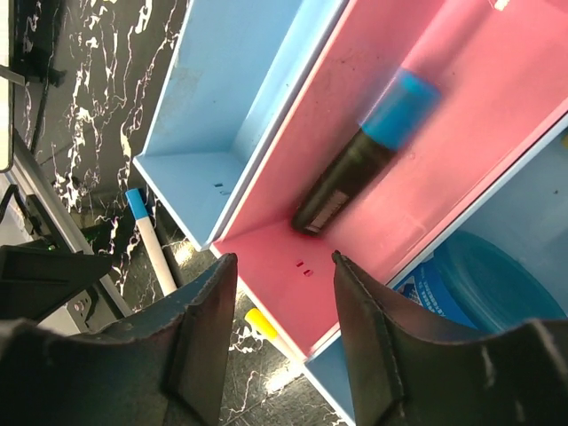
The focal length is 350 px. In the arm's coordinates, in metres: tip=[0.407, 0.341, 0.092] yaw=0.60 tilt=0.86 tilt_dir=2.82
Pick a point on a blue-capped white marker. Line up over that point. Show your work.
Blue-capped white marker: at (166, 281)
Going straight down, the gripper lands at: (357, 225)
Gap right in the image ≈ -0.199 m
Gap up in the image ≈ -0.085 m
Image right, in the arm's axes = (cos(yaw), sin(yaw)) = (cos(0.60), sin(0.60)) = (0.825, 0.565)
Image up, in the arm's axes = (-sin(yaw), cos(yaw)) = (-0.565, 0.825)
Move = gap right * image right + gap up * image up = -0.199 * (0.825, 0.565) + (-0.085) * (-0.565, 0.825) = (-0.116, -0.183) m
Target = tip + move = (0.407, 0.341) + (-0.116, -0.183) = (0.291, 0.158) m
Length of the move = sqrt((-0.116)^2 + (-0.183)^2) = 0.217 m
Lined up before the move (within 0.02 m)? 0.217 >= 0.02, so no
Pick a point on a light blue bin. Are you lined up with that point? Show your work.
Light blue bin: at (245, 55)
Going straight down, the gripper lands at: (357, 225)
Gap right in the image ≈ -0.060 m
Gap up in the image ≈ 0.099 m
Image right, in the arm's axes = (cos(yaw), sin(yaw)) = (cos(0.60), sin(0.60)) = (0.825, 0.565)
Image up, in the arm's axes = (-sin(yaw), cos(yaw)) = (-0.565, 0.825)
Move = gap right * image right + gap up * image up = -0.060 * (0.825, 0.565) + 0.099 * (-0.565, 0.825) = (-0.105, 0.048) m
Target = tip + move = (0.407, 0.341) + (-0.105, 0.048) = (0.302, 0.389) m
Length of the move = sqrt((-0.105)^2 + 0.048^2) = 0.115 m
Lined up (within 0.02 m)? 0.115 >= 0.02, so no
